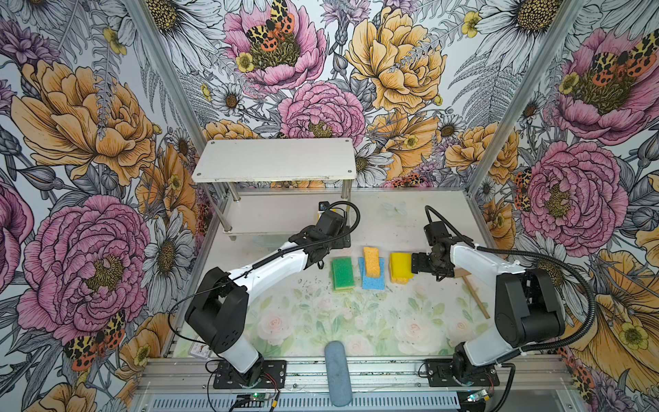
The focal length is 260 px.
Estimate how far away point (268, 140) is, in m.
1.07
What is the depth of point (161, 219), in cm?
84.9
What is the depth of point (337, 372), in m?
0.73
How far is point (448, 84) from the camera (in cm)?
92.7
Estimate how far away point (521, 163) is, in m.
0.96
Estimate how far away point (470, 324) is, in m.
0.85
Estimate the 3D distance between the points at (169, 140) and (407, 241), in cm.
94.9
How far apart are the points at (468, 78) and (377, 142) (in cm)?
38.5
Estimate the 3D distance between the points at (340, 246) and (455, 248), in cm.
32.2
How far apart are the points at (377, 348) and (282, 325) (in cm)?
30.6
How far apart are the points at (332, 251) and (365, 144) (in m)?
0.47
